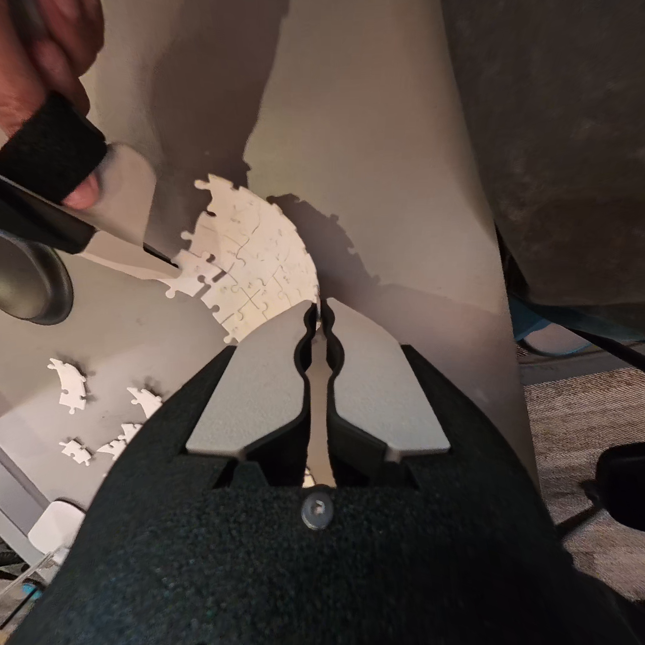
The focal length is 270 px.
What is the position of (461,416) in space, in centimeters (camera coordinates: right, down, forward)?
(3.6, 2.4, 7.1)

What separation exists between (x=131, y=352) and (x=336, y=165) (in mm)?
235

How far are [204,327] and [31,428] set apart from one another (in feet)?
0.936

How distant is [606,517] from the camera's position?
0.998 metres

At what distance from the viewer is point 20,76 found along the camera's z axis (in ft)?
0.311

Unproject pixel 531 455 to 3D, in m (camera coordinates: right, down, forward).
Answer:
(0.163, 0.104, 0.211)

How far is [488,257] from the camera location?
0.545 feet

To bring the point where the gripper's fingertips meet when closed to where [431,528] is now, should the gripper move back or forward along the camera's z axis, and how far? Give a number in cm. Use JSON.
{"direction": "back", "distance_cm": 9.6}

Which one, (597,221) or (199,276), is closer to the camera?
(597,221)

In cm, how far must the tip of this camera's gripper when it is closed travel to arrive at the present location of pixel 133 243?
10.5

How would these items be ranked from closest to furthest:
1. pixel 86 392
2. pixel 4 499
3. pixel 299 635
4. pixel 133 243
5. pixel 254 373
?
pixel 299 635
pixel 254 373
pixel 133 243
pixel 86 392
pixel 4 499

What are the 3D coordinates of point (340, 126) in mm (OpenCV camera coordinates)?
(10, -113, 156)

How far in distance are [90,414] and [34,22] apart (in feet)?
1.028

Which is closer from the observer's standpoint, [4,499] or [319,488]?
[319,488]

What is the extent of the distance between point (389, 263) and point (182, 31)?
177 millimetres

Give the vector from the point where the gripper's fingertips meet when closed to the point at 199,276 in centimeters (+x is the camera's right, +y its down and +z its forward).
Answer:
(-8.2, -2.1, 4.0)

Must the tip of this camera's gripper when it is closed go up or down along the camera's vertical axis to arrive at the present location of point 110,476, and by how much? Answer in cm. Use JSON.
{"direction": "down", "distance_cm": 4.3}

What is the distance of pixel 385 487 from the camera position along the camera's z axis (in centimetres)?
5.5

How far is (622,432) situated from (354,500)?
1.336 meters

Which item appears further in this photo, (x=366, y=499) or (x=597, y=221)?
(x=597, y=221)

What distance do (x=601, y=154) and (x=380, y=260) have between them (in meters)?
0.104

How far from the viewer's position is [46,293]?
0.223 m

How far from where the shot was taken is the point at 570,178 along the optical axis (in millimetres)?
114

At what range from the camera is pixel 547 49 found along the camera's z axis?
0.315 feet

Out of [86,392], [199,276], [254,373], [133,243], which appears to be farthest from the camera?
[86,392]

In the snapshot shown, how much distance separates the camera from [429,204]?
0.162m

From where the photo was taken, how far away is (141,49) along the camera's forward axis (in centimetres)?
16.0
